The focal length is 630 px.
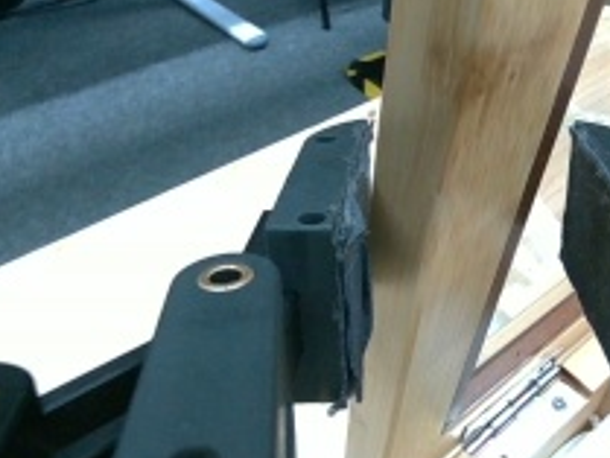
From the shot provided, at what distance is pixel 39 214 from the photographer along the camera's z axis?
1336mm

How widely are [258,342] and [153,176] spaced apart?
1377 mm

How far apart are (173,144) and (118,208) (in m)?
0.22

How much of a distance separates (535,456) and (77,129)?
1508 mm

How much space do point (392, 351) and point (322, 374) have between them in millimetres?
28

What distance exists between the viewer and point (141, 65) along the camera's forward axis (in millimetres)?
1729

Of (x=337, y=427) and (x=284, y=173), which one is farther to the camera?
(x=284, y=173)

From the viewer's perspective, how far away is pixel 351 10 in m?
1.95

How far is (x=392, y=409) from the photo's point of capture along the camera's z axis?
12.2 centimetres

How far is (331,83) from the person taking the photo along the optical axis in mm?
1644

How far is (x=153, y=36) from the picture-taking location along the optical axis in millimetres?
1840

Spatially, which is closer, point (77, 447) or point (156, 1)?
point (77, 447)

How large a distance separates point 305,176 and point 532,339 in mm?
102

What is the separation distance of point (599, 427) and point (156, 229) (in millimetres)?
228

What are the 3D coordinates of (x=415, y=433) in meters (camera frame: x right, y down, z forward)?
(0.025, 0.045, 0.140)

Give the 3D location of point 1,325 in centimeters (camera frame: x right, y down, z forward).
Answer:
(-12.2, 3.9, 29.1)

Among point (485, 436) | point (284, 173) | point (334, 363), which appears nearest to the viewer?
point (334, 363)

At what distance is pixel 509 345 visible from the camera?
16.1 centimetres

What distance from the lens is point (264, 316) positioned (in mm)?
69

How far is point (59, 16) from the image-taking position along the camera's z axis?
1.94m

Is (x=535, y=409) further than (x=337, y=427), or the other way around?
(x=337, y=427)

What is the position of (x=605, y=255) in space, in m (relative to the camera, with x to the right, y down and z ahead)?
(0.044, 0.004, 0.087)

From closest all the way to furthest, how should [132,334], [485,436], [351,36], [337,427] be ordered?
[485,436] < [337,427] < [132,334] < [351,36]
